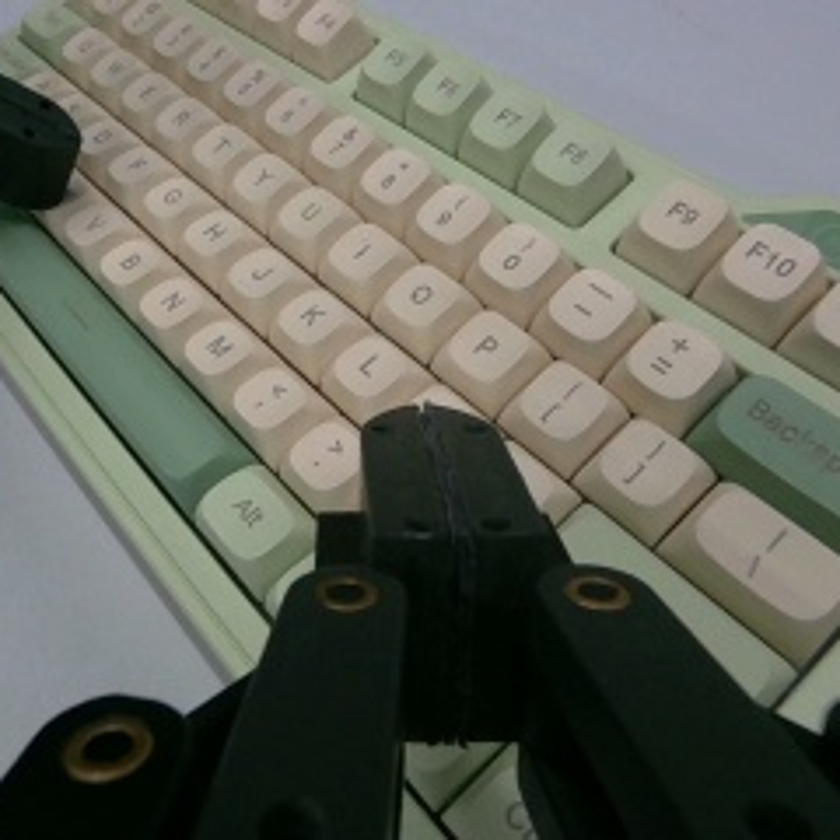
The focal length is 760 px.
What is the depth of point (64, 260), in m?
0.191
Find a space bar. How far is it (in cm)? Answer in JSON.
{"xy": [190, 449], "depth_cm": 15.3}
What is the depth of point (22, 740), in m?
0.156
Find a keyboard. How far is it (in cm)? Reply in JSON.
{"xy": [355, 236], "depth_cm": 17.1}
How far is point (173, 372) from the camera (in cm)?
16.7
